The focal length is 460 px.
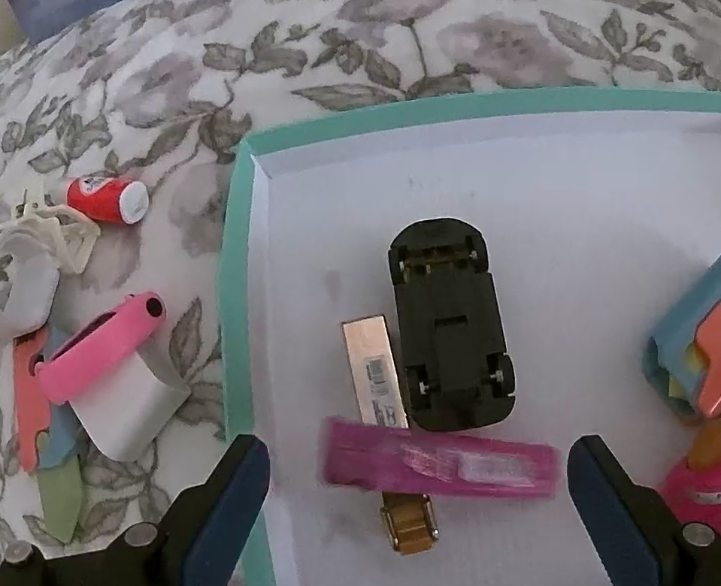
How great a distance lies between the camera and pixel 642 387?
15.3cm

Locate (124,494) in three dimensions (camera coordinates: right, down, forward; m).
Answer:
(-0.110, 0.089, 0.176)

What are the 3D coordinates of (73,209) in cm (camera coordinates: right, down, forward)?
(-15.2, -4.5, 20.6)

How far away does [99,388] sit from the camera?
16.6cm

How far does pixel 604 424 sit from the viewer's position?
0.497 feet

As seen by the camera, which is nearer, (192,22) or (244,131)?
(244,131)

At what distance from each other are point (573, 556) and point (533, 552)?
0.016 m

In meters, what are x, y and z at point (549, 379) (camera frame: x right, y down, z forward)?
(0.071, 0.032, 0.161)

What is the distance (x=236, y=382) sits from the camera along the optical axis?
0.158m

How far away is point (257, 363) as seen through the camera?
0.571ft

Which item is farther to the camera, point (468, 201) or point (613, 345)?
point (468, 201)

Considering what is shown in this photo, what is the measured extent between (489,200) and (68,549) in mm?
264

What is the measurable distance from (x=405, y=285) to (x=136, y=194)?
0.152 m

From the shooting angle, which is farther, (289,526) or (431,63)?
(431,63)

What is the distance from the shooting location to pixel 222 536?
80 millimetres

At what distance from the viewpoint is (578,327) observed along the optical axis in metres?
0.166

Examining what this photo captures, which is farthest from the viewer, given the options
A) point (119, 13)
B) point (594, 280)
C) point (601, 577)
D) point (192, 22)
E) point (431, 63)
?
point (119, 13)

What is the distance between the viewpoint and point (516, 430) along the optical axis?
0.157 meters

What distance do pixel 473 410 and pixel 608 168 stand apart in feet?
0.437

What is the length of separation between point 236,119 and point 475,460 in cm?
20.8

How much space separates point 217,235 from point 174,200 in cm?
3.8

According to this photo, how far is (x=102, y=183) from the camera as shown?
21.6 centimetres

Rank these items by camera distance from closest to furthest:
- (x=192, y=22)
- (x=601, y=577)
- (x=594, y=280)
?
(x=601, y=577), (x=594, y=280), (x=192, y=22)
